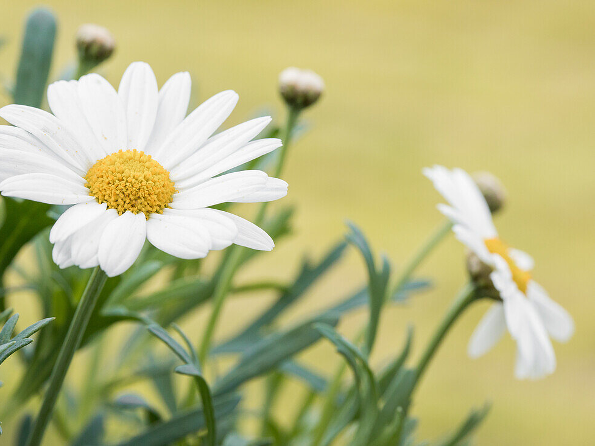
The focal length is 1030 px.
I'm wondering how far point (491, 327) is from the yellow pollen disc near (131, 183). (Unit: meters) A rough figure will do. 0.10 m
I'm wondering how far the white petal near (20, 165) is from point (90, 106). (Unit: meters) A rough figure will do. 0.02 m
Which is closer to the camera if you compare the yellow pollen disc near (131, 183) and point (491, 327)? The yellow pollen disc near (131, 183)
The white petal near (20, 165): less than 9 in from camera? Yes
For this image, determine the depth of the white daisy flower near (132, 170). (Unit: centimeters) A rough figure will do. 15 cm
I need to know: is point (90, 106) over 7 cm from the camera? Yes
